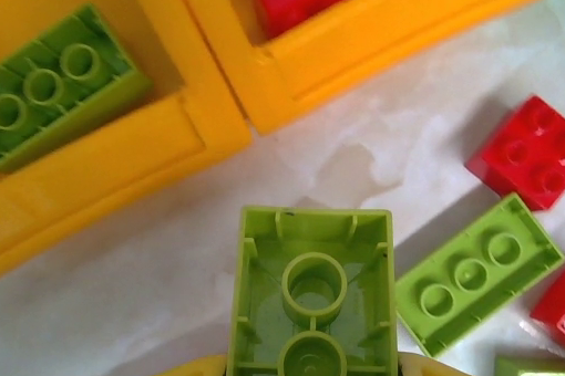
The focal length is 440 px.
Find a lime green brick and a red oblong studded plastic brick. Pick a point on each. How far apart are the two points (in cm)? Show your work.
Lime green brick: at (504, 253), depth ≈ 16.8 cm
Red oblong studded plastic brick: at (536, 154), depth ≈ 15.8 cm
Gap in the image plane ≈ 3.8 cm
Depth gap = 16.8 - 15.8 = 1.0 cm
Straight-line distance = √(gap in the image plane² + depth gap²) = √(3.8² + 1.0²) = 3.9 cm
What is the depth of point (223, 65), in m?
0.126
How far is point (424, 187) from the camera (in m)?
0.177
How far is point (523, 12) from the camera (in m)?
0.180
